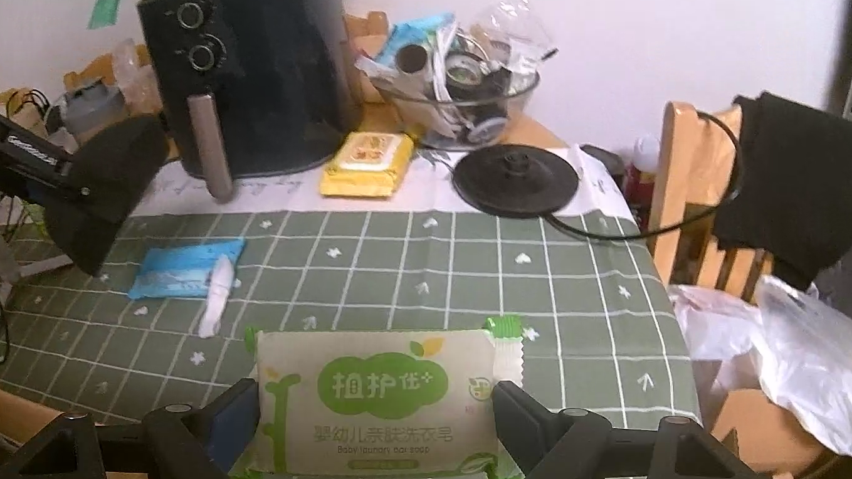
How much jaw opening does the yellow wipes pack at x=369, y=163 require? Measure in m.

around 0.096 metres

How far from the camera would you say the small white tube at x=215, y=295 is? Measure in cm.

around 44.4 centimetres

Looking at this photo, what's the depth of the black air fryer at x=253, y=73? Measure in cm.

around 50.8 centimetres

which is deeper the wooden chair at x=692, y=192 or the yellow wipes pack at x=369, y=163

the yellow wipes pack

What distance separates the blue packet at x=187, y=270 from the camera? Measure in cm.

around 47.6 centimetres

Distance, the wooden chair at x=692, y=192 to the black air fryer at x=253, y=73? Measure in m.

around 0.515 metres

